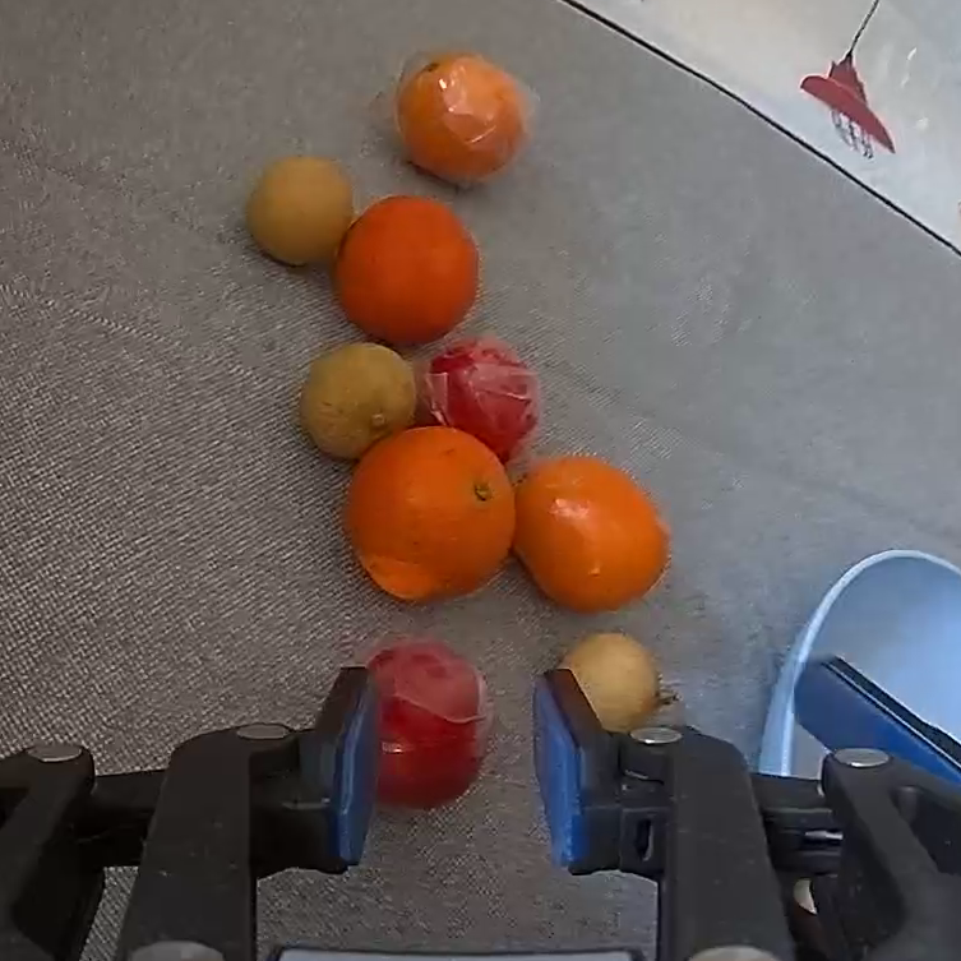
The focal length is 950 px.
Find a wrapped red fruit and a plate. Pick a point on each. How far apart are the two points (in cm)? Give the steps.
Wrapped red fruit: pixel (426, 719), depth ≈ 17.8 cm
Plate: pixel (922, 633), depth ≈ 30.3 cm
Offset in the image plane ≈ 16.9 cm
Depth offset = 30.3 - 17.8 = 12.5 cm
Distance = sqrt(offset in the image plane^2 + depth offset^2) = sqrt(16.9^2 + 12.5^2) = 21.0 cm
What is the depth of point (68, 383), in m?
0.191
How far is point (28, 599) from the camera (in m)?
0.167
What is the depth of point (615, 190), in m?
0.335
